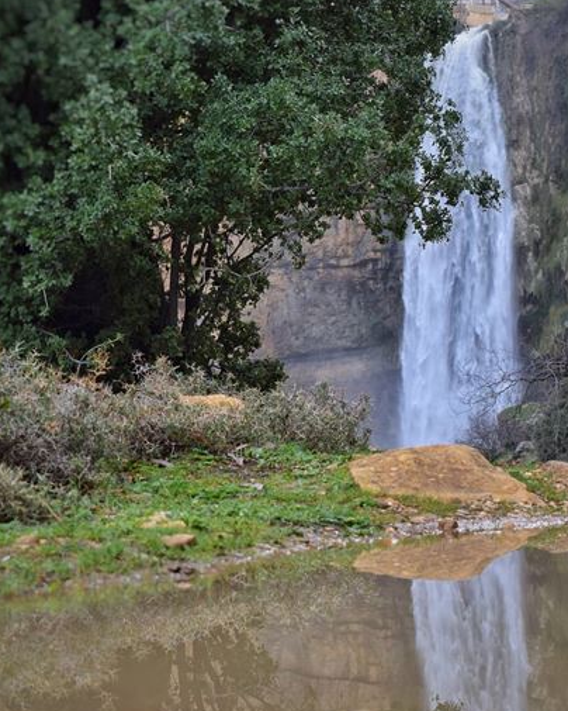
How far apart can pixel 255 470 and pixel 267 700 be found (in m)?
6.19

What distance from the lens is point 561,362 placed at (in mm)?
21380

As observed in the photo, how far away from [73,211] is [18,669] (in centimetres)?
578

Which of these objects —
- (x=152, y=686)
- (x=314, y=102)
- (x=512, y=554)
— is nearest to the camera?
(x=152, y=686)

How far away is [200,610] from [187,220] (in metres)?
7.59

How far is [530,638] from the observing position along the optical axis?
590cm

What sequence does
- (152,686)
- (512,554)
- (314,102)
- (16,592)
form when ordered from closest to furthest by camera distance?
(152,686) < (16,592) < (512,554) < (314,102)

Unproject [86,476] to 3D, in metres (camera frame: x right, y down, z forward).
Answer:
(-1.62, 0.99, 9.27)

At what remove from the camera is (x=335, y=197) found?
13.7 meters

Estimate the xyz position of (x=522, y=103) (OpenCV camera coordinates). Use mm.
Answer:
(8025, -8475, 38098)

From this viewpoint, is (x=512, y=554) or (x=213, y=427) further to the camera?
(x=213, y=427)

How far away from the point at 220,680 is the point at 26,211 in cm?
552

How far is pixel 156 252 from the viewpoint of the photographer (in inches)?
551

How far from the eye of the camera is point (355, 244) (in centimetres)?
4498

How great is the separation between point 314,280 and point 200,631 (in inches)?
1571

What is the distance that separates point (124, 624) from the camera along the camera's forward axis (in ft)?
20.0

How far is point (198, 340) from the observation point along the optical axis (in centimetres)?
1596

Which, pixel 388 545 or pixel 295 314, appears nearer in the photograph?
pixel 388 545

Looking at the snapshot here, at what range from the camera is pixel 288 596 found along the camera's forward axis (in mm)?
6874

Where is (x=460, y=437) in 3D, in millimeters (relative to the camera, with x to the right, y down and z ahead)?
(4841, 2237, 31097)

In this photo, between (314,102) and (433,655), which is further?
(314,102)

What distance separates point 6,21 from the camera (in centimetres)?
814

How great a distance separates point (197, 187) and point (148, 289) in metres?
1.95
